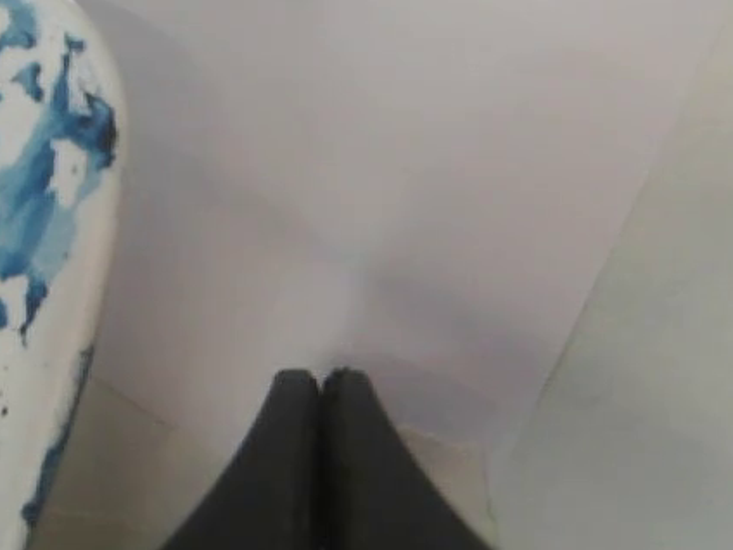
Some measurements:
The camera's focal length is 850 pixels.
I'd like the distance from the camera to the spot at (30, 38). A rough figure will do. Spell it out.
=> Twelve centimetres
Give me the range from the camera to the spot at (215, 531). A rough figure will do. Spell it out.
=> Eight centimetres
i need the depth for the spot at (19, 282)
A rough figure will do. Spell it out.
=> Twelve centimetres
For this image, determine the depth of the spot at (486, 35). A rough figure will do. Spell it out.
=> Sixteen centimetres
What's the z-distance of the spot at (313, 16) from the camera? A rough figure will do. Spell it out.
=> Sixteen centimetres
